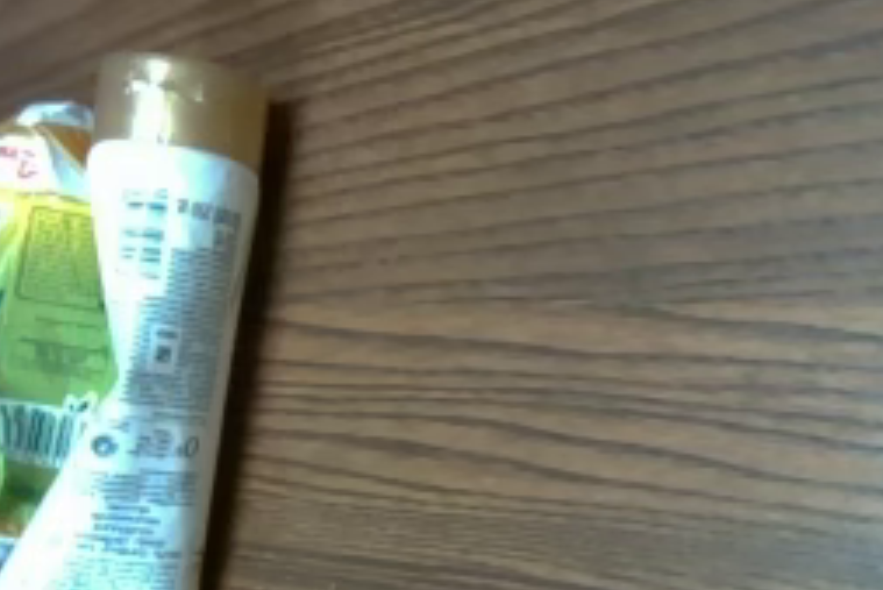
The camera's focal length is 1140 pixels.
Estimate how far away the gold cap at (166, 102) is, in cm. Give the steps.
Real size ≈ 4.5 cm
Edge pixels: (100, 89), (264, 122)
Size in pixels = √((264 − 100)² + (122 − 89)²) = 167 px
Distance from the camera = focal length × real size / size in pixels = 1140 × 4.5 / 167 = 30.7 cm
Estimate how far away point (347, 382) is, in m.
0.334
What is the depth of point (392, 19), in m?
0.332
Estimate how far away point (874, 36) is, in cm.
27.1
